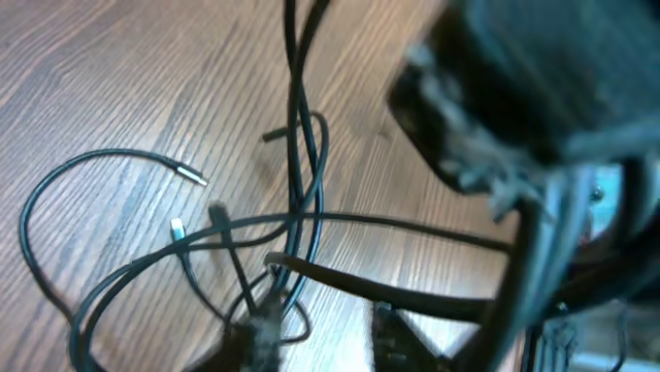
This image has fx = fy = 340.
Input: Where along the depth axis is the silver-tipped plug seen at (193, 176), counting from the camera? Reply in plain English.
Output: 30.9 centimeters.
Input: depth of the surface at (269, 327)
Reply in plain English.
Output: Its depth is about 7.4 centimeters.
Input: By how much does the camera's distance to the surface at (222, 114) exceed its distance to the surface at (212, 337)? Reply in plain English.
Output: By about 5.0 centimeters.
Input: Determine whether the surface at (387, 35) or the surface at (168, 70) is closer to the camera. Reply in plain English.
Output: It looks like the surface at (168, 70) is nearer.
Input: What is the depth value of the surface at (440, 323)? Reply in plain English.
Output: Approximately 37.9 centimeters.
Input: I want to know how far the surface at (397, 53) is from the camera. Reply in plain English.
Output: About 45.1 centimeters from the camera.
Input: The surface at (212, 337) to the silver-tipped plug seen at (193, 176), how far? Reply in plain English.
Output: Looks like 14.3 centimeters.
